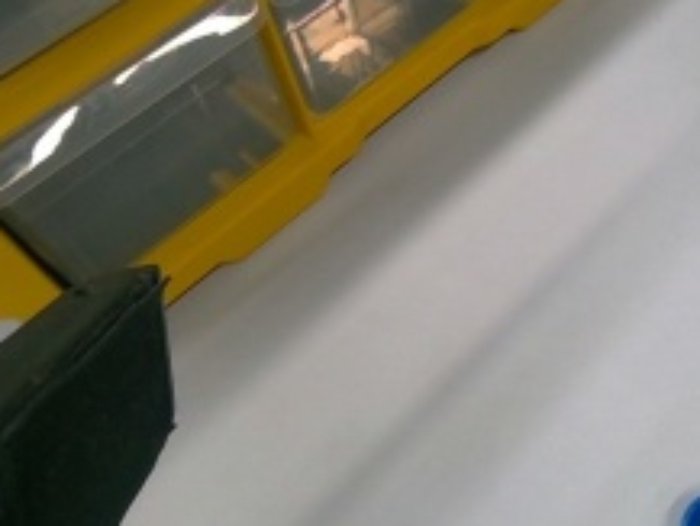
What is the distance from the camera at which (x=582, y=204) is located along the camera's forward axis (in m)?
0.285

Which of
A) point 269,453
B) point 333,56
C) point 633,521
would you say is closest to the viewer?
point 633,521

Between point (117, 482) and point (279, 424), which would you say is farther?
point (279, 424)

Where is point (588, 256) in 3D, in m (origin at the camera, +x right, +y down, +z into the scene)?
(0.094, -0.003, 0.270)

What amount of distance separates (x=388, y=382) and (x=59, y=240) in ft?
0.431

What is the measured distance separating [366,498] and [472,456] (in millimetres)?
38

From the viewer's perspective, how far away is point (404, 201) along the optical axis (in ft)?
1.001

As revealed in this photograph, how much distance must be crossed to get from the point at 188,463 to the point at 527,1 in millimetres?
265

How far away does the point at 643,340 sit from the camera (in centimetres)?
24.5

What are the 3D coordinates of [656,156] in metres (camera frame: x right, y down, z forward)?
(0.131, -0.046, 0.291)

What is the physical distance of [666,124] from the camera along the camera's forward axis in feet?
0.982

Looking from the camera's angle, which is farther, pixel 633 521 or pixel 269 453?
pixel 269 453

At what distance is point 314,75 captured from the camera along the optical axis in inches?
11.69

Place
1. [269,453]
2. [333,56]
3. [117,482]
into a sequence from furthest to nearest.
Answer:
1. [333,56]
2. [269,453]
3. [117,482]

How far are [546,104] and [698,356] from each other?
5.47 inches

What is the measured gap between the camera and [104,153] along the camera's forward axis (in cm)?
25.4

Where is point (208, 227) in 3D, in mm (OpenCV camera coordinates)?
(-58, -15, 291)

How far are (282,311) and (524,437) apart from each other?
4.25 inches

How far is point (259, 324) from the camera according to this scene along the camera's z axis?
28.5cm

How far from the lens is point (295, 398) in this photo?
0.262m

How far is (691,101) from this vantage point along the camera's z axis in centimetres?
30.4

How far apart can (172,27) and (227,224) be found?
3.31 inches

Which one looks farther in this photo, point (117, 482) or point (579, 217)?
point (579, 217)
